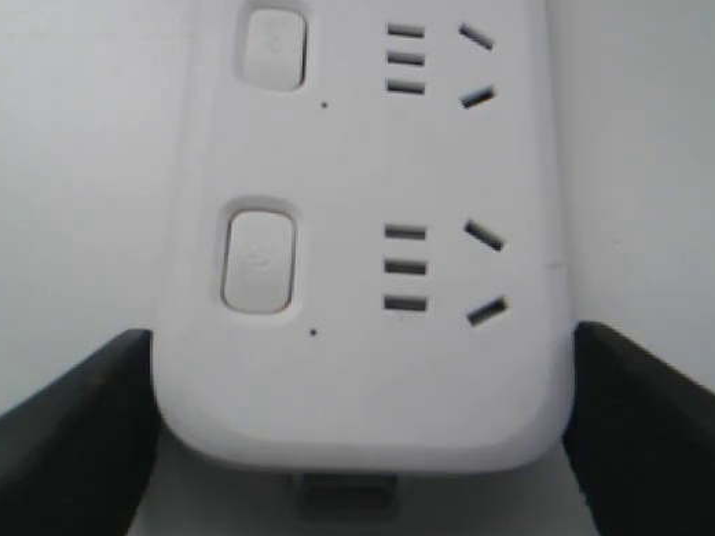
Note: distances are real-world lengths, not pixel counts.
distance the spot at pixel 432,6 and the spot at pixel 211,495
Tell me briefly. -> roughly 4.1 in
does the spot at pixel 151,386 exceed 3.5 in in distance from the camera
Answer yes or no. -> yes
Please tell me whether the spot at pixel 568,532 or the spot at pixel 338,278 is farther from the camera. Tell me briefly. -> The spot at pixel 568,532.
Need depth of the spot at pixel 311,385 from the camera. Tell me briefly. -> Around 4.3 in.
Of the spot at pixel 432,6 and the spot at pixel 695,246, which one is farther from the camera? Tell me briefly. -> The spot at pixel 695,246.
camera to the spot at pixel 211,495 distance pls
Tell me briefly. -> Approximately 5.1 in.
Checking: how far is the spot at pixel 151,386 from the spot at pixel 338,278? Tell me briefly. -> ~1.5 in
